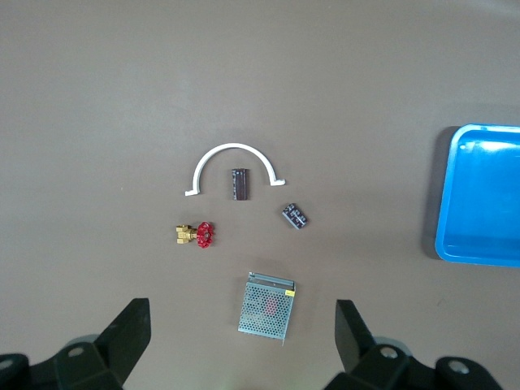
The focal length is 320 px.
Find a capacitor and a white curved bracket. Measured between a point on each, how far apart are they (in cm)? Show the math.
Capacitor: pixel (294, 216), depth: about 62.0 cm
White curved bracket: pixel (235, 146), depth: about 61.6 cm
Gap across the image: about 17.9 cm
Depth gap = 62.0 - 61.6 = 0.4 cm
Total distance = sqrt(gap across the image^2 + depth gap^2) = sqrt(17.9^2 + 0.4^2) = 17.9 cm
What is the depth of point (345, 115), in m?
0.611
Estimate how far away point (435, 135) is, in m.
0.606
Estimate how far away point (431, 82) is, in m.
0.593
